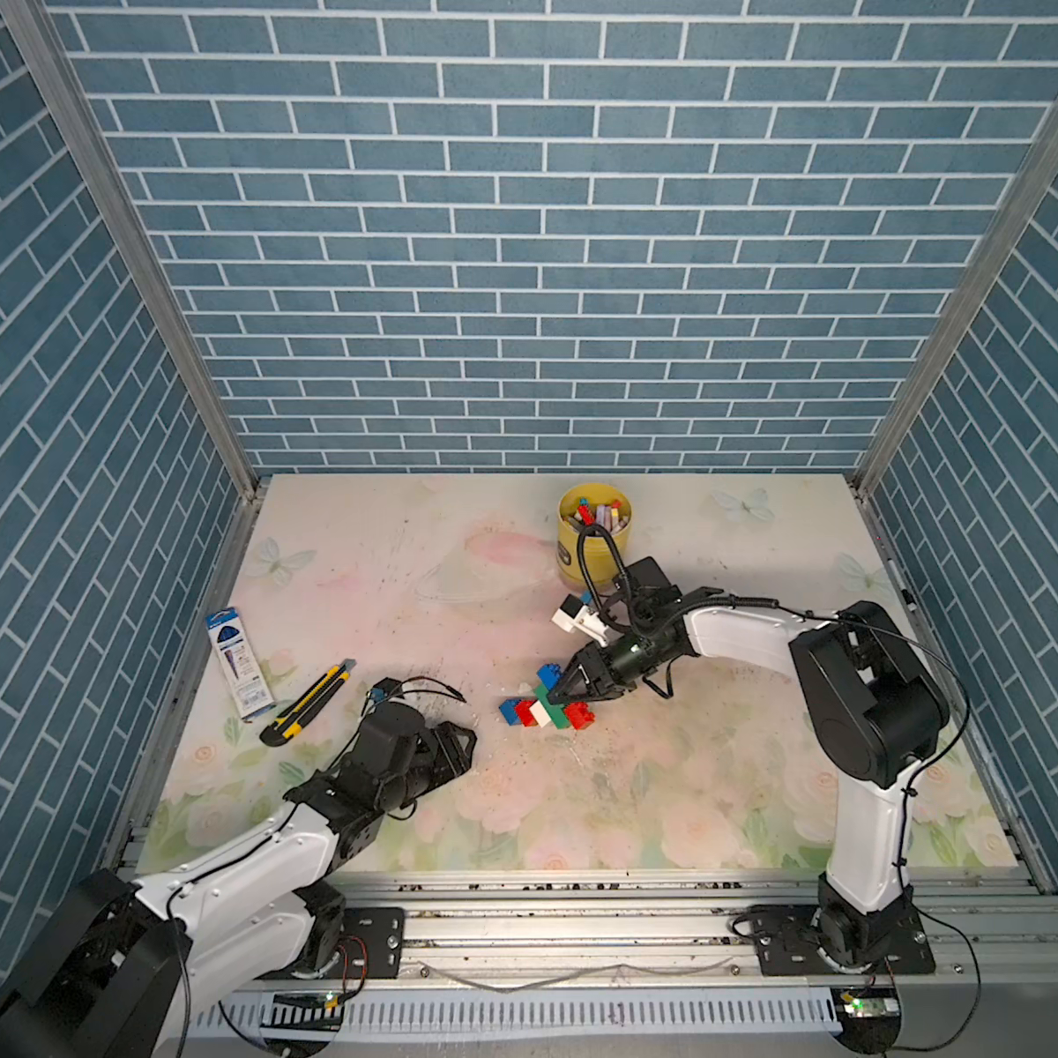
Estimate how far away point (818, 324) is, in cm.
101.9
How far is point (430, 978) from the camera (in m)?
0.734
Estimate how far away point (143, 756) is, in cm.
94.1
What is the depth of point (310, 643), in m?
1.005
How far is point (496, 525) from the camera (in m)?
1.166
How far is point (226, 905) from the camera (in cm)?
48.8
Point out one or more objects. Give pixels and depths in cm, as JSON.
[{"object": "white blue pen box", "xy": [244, 675], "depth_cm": 95.9}, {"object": "aluminium base rail", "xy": [490, 954], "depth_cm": 74.7}, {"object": "yellow black utility knife", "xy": [288, 724], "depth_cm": 90.8}]
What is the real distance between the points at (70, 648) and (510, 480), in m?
0.742
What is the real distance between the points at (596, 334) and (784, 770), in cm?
70.0
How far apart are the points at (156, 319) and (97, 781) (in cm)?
65.7
